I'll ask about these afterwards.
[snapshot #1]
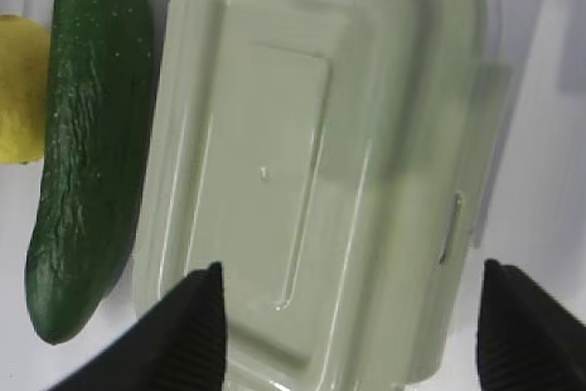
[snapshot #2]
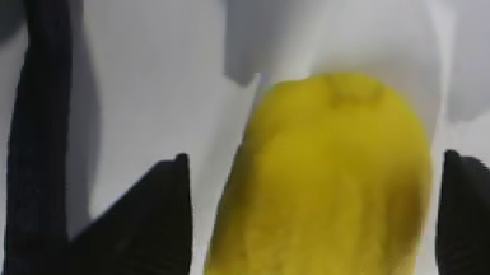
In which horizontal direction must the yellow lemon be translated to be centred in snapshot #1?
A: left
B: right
B
